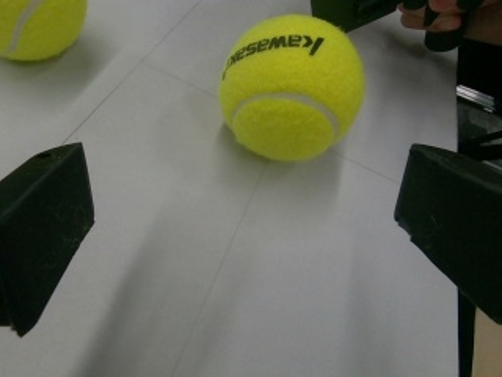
1. I'm curious how wide the tennis ball near 291,88 is.
A) 0.060 m
B) 0.030 m
C) 0.118 m
A)
2. Along the viewing direction, how far away is the tennis ball near 291,88?
A) 0.217 m
B) 0.133 m
B)
